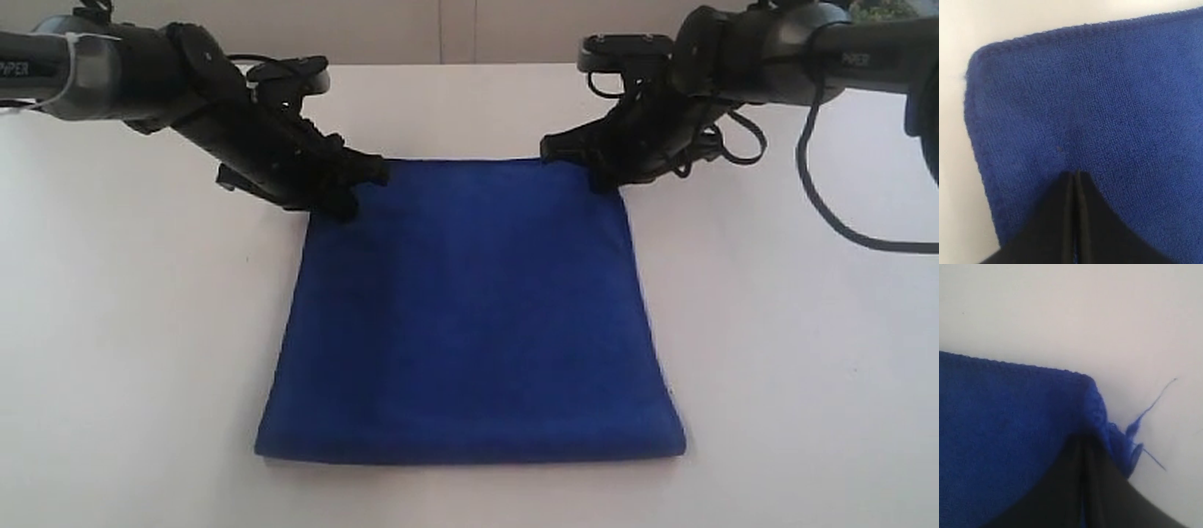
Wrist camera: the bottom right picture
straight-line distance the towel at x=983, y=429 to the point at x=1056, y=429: 35mm
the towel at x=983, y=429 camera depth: 130mm
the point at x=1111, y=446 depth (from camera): 120mm
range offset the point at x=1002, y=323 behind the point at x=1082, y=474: 42mm
